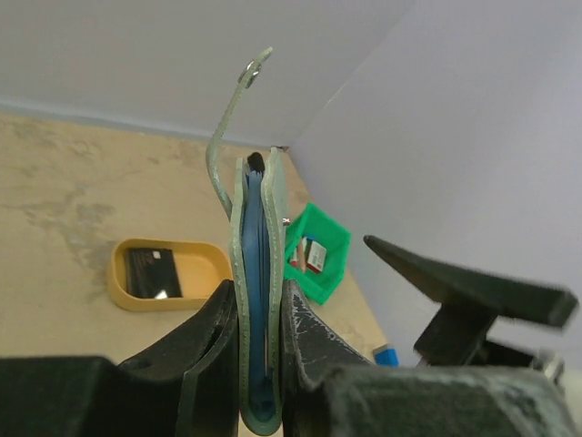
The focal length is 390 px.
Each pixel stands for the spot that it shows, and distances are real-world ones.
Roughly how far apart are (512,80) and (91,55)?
2.382 feet

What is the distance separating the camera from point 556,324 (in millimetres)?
194

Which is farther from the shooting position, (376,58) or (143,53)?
(376,58)

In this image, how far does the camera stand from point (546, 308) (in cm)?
19.8

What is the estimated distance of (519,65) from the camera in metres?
0.698

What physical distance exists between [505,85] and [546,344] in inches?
18.10

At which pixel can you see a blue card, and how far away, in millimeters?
(256, 265), 109 millimeters

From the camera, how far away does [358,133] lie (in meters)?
0.935

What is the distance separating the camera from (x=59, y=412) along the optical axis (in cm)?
2.9

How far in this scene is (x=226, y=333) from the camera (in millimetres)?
90

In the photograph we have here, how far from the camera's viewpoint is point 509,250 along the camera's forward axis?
0.703 metres

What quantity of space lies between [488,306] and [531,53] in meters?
0.654

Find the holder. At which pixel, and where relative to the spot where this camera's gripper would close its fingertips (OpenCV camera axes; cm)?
[275, 228], offset (0.6, -2.3, -3.7)

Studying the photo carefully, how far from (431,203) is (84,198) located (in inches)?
25.41

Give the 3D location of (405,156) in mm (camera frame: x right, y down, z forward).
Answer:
(246, -134, 850)

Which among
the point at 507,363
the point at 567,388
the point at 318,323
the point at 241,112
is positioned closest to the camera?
the point at 318,323

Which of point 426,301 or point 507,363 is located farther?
point 426,301

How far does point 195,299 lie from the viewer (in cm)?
57.4

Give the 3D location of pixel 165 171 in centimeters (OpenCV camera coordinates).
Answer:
(-24.0, -8.9, 74.3)
